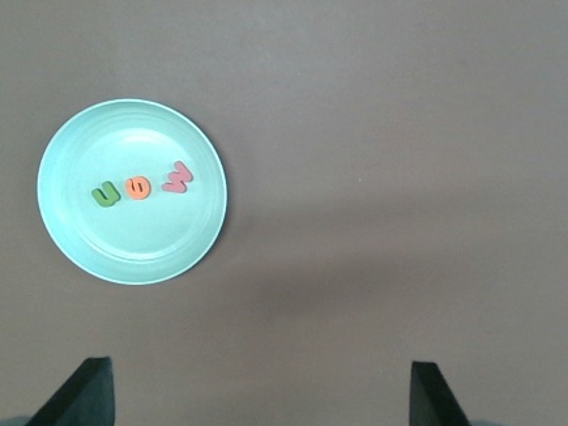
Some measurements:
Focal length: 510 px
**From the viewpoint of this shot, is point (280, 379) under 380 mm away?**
No.

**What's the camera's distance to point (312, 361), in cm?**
~59.5 cm.

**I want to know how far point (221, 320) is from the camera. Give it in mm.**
~587 mm.

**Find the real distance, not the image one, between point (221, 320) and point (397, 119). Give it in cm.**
~30.1 cm.

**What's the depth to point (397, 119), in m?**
~0.543 m.

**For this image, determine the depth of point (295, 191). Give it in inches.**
~22.0 in.

